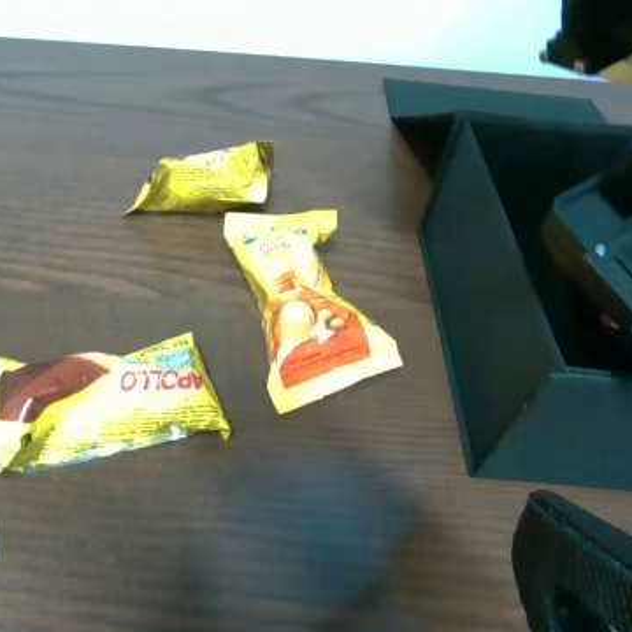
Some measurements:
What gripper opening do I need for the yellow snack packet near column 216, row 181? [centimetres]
3.7
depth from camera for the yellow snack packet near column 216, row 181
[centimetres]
35.9
